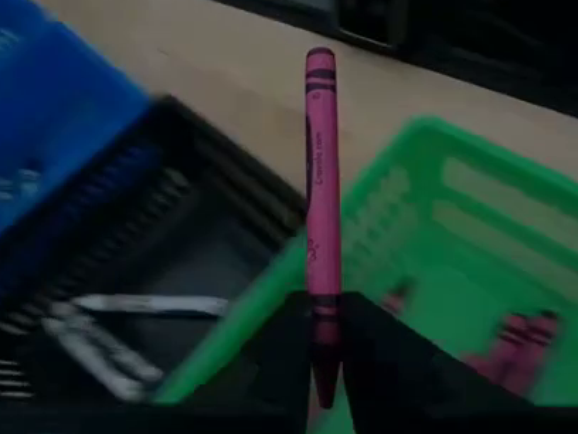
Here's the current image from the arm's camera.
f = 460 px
Which half of the picture (right or left) would you mask so that the part of the black tray @ [17, 336] disappears? left
Scanning this image left to right, as in English, would you reach the black tray @ [17, 336] after or before the centre? before
Assuming x increases rightward, does the green tray @ [568, 282] have a smaller x-coordinate than the image's centre pixel? no
